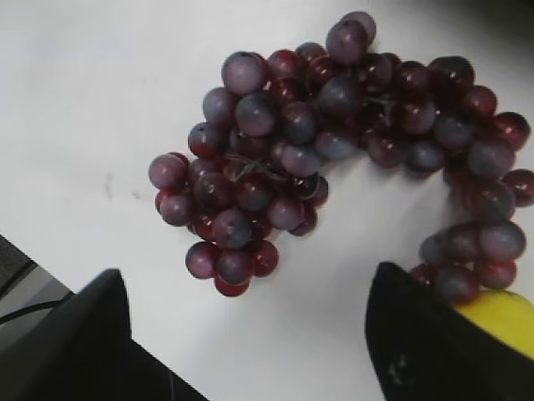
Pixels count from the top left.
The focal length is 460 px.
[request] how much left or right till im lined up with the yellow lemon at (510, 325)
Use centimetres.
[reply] 11 centimetres to the right
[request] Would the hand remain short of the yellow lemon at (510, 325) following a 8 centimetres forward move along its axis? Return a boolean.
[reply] False
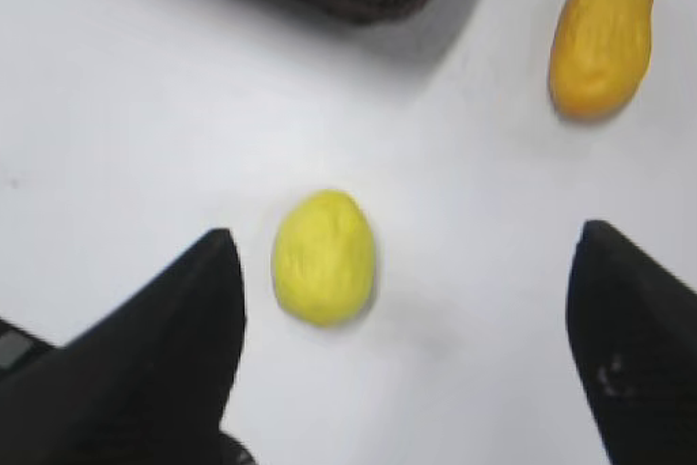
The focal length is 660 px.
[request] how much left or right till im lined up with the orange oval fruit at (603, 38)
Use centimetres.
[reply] 13 centimetres to the right
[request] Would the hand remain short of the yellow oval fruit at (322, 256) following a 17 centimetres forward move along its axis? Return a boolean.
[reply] True
